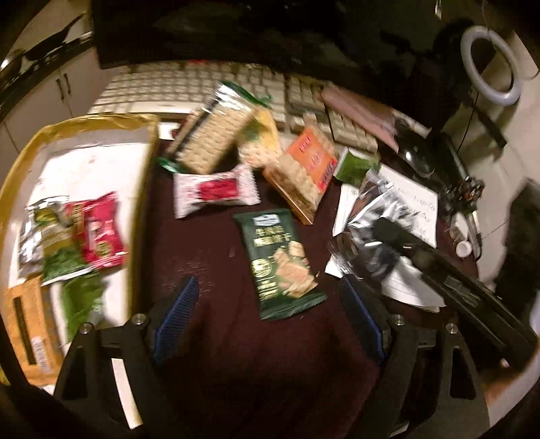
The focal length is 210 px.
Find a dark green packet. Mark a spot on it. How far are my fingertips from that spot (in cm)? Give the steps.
Where the fingertips would meet: pixel (266, 278), depth ≈ 13.1 cm
Dark green packet: pixel (286, 284), depth ≈ 15.4 cm
Ahead = object depth - fingertip depth = 15.4 - 13.1 = 2.3 cm
Right of the fingertips ≈ 1.5 cm
Down from the fingertips ≈ 1.1 cm
Distance = √(ahead² + right² + down²) = √(2.3² + 1.5² + 1.1²) = 3.0 cm
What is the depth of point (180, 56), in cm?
23.1
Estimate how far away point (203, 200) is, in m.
0.163
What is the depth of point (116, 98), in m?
0.192
